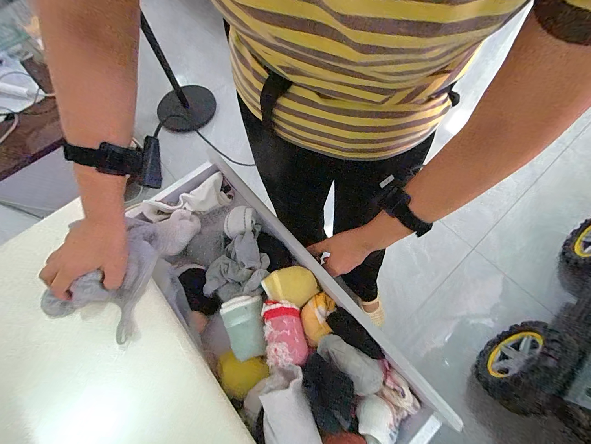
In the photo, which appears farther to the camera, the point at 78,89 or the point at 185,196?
the point at 185,196

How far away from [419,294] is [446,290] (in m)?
0.11

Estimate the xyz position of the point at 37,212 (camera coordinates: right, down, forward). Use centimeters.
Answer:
(-88.9, -3.3, 88.0)

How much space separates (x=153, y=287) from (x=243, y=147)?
1.23 metres

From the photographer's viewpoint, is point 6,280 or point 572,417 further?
point 572,417

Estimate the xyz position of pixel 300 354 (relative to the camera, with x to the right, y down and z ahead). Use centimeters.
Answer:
(0.7, 19.7, 37.9)

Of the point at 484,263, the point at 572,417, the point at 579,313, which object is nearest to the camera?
the point at 572,417

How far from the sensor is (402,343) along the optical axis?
981mm

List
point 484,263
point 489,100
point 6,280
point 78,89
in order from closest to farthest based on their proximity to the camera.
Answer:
point 489,100
point 78,89
point 6,280
point 484,263

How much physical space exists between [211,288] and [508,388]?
0.95m

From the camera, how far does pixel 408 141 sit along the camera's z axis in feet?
1.19

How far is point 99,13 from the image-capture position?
25.3 cm

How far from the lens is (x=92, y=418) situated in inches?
14.10

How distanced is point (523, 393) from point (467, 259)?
1.590 feet

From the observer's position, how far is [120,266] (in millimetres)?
354

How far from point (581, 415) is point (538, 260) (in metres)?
0.69

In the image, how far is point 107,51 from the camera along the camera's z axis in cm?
27.3

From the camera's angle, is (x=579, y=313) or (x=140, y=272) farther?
(x=579, y=313)

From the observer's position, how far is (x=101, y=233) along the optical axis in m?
0.33

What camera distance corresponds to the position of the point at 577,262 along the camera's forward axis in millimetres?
954

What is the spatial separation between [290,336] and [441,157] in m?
0.32

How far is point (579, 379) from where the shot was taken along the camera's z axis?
0.64 metres

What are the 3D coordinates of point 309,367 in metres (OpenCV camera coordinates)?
(0.021, 0.223, 0.394)
